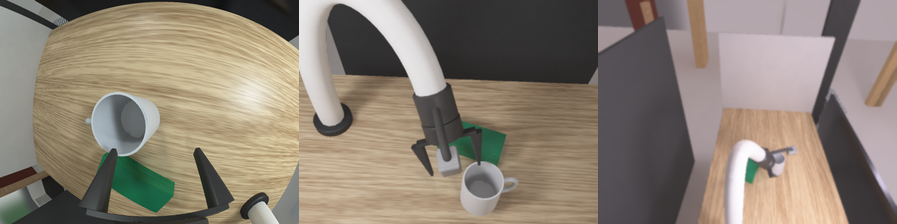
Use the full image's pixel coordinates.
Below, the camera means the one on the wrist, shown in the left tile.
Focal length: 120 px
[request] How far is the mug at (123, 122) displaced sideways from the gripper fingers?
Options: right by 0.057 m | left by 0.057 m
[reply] left by 0.057 m
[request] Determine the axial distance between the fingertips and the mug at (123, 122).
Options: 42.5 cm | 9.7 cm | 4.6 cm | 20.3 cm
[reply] 9.7 cm
